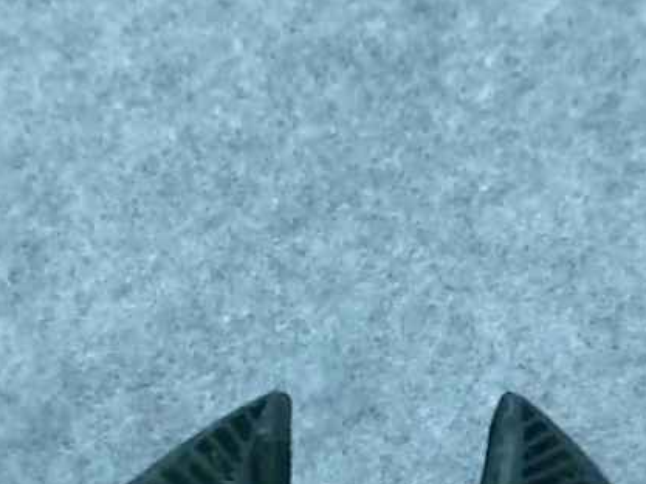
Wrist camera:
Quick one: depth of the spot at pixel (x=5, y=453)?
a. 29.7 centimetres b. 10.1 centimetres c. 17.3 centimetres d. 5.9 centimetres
c
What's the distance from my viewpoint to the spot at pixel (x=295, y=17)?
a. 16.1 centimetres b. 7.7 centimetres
a
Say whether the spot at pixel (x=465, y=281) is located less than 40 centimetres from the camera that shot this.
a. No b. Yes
b
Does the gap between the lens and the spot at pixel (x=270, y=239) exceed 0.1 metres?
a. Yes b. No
a
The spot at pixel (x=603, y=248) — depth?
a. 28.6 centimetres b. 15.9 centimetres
b
